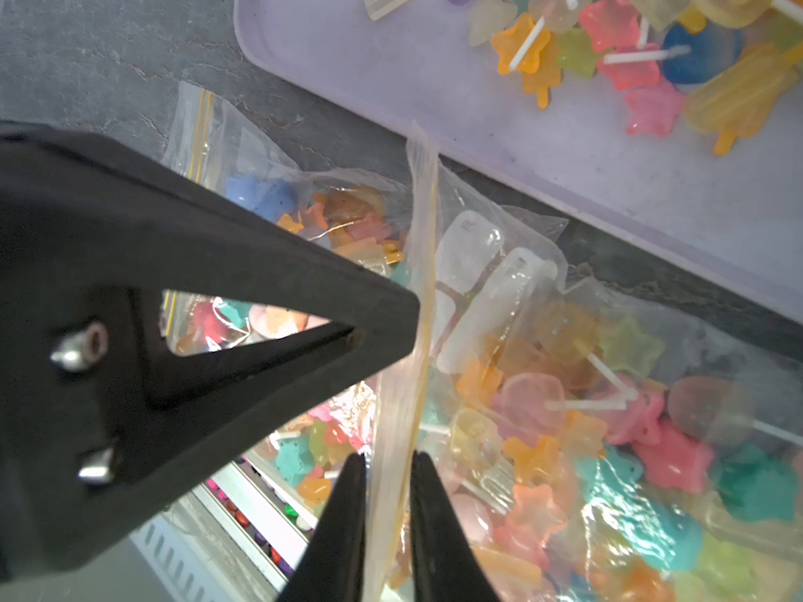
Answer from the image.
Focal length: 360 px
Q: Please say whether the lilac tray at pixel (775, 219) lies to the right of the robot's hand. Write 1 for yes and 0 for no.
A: 1
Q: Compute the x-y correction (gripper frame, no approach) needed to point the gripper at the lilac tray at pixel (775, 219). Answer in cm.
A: 13.4cm to the right, 4.8cm up.
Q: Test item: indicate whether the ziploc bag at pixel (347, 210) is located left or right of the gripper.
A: Left.
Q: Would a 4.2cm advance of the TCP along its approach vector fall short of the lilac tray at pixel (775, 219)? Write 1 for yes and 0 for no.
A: 1
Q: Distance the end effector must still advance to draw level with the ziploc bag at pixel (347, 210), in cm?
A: 10.9cm.
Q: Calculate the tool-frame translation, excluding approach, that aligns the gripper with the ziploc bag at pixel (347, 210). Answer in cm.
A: 1.9cm to the left, 3.4cm up.
